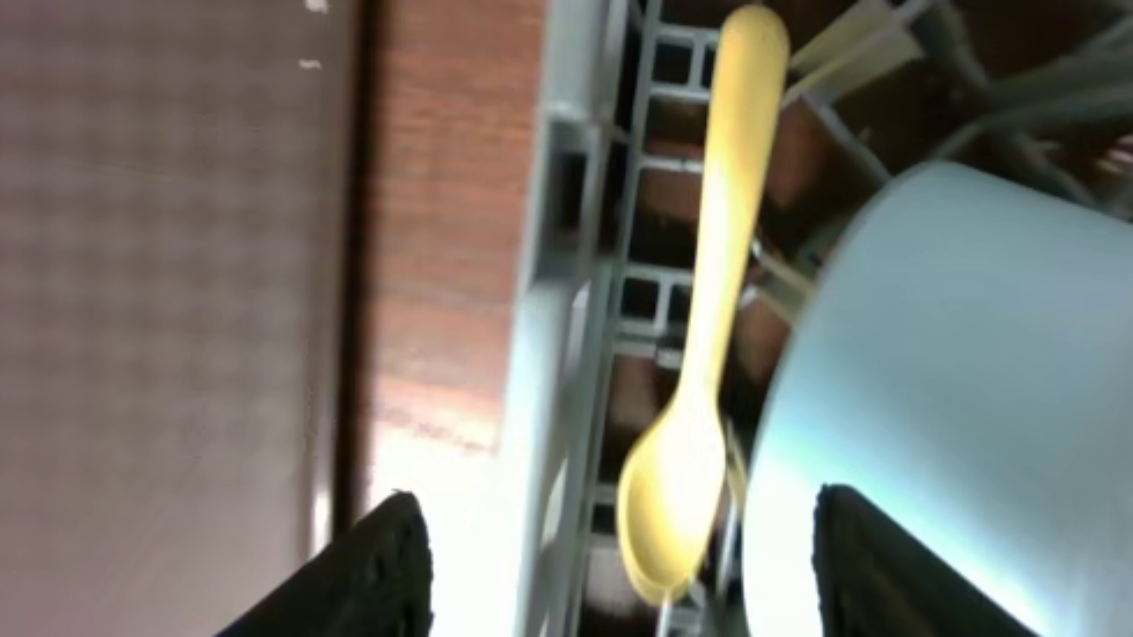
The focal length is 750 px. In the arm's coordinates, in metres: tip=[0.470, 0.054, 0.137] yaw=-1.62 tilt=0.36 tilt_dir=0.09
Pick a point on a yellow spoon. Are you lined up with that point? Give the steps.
Yellow spoon: pixel (673, 471)
Going straight down, the gripper lands at: (632, 364)
Offset right in the picture ≈ 0.011 m
Offset up in the picture ≈ -0.024 m
Picture right, in the arm's axes = (cos(yaw), sin(yaw)) = (cos(-1.62), sin(-1.62)) = (-0.049, -0.999)
Picture up, in the arm's axes = (-sin(yaw), cos(yaw)) = (0.999, -0.049)
Move = offset right × picture right + offset up × picture up = 0.011 × (-0.049, -0.999) + (-0.024) × (0.999, -0.049) = (-0.025, -0.010) m
Target = tip + move = (0.470, 0.054) + (-0.025, -0.010) = (0.445, 0.044) m
Distance to move = √((-0.025)² + (-0.010)²) = 0.027 m
Lined up (within 0.02 m)? 0.027 ≥ 0.02, so no
